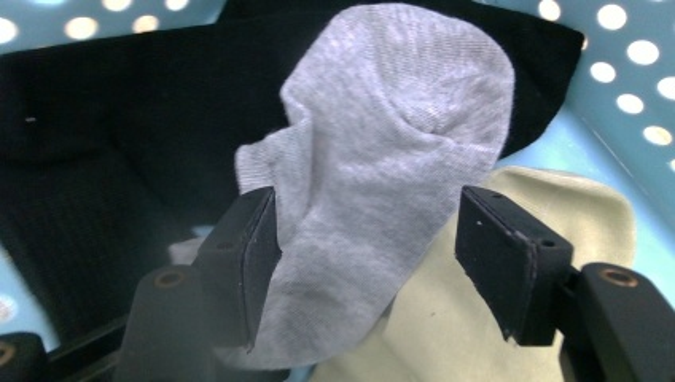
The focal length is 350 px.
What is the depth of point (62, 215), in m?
0.115
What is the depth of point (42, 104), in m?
0.112
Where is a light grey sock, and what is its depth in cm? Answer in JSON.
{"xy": [382, 167], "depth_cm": 12.0}
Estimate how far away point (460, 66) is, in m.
0.117
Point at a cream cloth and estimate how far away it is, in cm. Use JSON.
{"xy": [446, 319], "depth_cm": 13.7}
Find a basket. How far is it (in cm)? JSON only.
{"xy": [637, 96], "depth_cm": 12.1}
